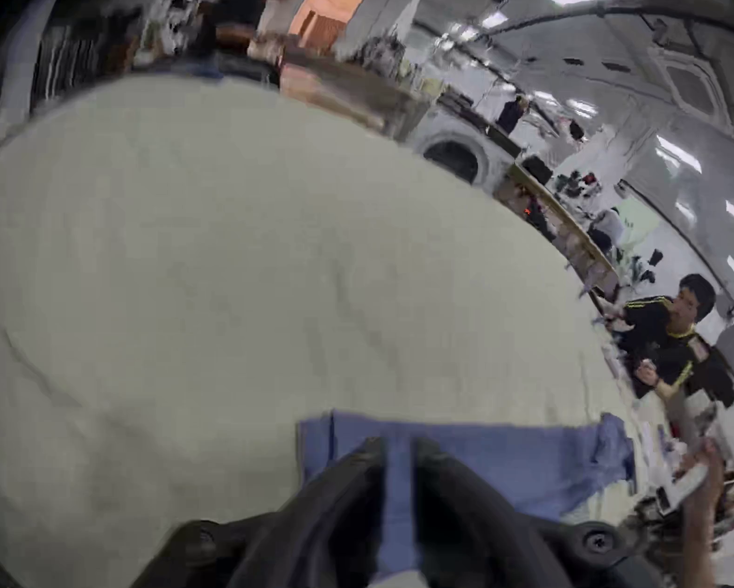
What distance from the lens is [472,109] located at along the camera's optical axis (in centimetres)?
111.2

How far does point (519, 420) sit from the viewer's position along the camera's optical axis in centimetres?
27.5

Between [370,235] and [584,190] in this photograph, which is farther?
[584,190]

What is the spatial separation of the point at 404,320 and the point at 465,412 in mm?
120

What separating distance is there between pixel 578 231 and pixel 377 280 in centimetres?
204.2

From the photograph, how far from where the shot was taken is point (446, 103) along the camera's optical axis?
110.9 centimetres

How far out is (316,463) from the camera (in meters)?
0.159

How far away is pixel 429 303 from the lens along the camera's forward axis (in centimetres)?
32.7

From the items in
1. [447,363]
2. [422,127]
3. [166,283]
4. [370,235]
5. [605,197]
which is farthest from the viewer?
[605,197]

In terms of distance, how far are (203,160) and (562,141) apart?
12.793 feet

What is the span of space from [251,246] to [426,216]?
0.352m

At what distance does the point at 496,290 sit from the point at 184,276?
1.524 ft

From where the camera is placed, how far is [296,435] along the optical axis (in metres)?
0.167

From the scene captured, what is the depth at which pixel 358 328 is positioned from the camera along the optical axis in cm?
25.0

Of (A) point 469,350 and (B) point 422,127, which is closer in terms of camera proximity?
(A) point 469,350

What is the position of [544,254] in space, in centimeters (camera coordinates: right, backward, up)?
(67.1, -86.4, 16.8)

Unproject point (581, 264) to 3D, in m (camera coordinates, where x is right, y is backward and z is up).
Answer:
(3.346, -3.282, 0.555)

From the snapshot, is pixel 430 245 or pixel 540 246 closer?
pixel 430 245

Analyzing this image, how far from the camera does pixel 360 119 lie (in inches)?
55.35

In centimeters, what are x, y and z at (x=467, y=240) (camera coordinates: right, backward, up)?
(20.6, -52.0, 11.3)

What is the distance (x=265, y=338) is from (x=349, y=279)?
0.377 feet

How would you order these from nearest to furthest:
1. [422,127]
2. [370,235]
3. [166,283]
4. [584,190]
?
[166,283], [370,235], [422,127], [584,190]

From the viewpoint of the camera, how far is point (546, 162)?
9.095 feet
